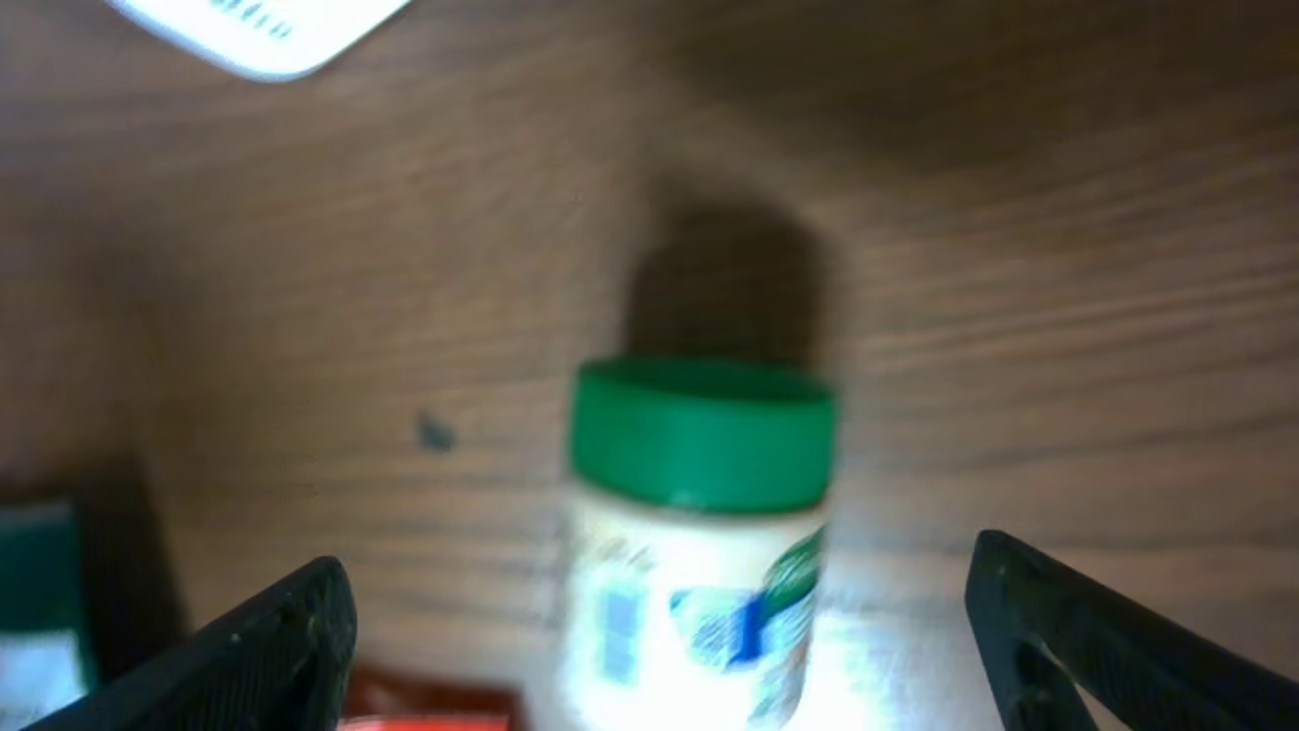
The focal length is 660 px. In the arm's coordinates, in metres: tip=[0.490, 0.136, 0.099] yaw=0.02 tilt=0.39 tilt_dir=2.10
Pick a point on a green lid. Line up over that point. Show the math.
Green lid: at (701, 433)
Going straight down, the gripper lands at: (683, 516)
Error right in the picture ~ 0.003 m
Error up in the picture ~ 0.017 m
Picture right, in the arm's axes = (cos(yaw), sin(yaw)) = (cos(0.02), sin(0.02)) = (1.000, 0.020)
Picture up, in the arm's axes = (-sin(yaw), cos(yaw)) = (-0.020, 1.000)
Move = error right * picture right + error up * picture up = 0.003 * (1.000, 0.020) + 0.017 * (-0.020, 1.000) = (0.003, 0.017) m
New position = tip + move = (0.490, 0.136) + (0.003, 0.017) = (0.493, 0.153) m
Distance to move = sqrt(0.003**2 + 0.017**2) = 0.017 m
Lined up already (within 0.02 m)? 0.017 < 0.02, so yes
